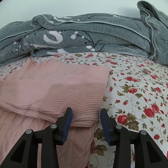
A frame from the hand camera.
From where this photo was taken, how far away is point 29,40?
I'd say 31.2 cm.
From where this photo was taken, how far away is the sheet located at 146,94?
I'd say 14.3 cm.
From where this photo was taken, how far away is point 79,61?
I'd say 28.3 cm.
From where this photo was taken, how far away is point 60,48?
I'd say 34.4 cm.
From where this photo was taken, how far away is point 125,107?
I'd say 12.4 cm.
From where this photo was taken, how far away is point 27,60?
I'd say 26.4 cm.
